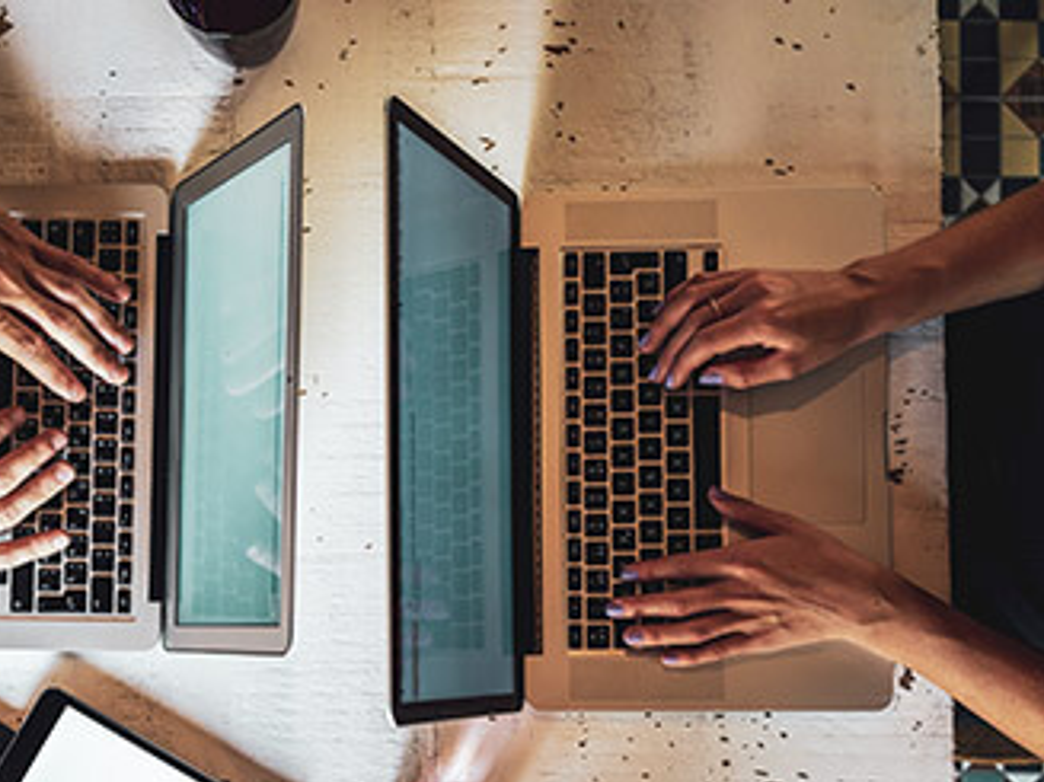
depth to the keyboard key at (707, 458):
1.07 meters
distance from camera to the silver laptop at (595, 438):
1.07 meters
the laptop keyboard at (627, 435) distance from viewpoint:
1.07 meters
range to the laptop lid at (454, 432):
1.00 meters
the laptop hinge at (534, 576) z distance from camera:
1.06 meters
distance the laptop lid at (454, 432) to pixel (914, 81):
0.43 meters
the screen bezel at (515, 429) depth estimate:
1.06 meters
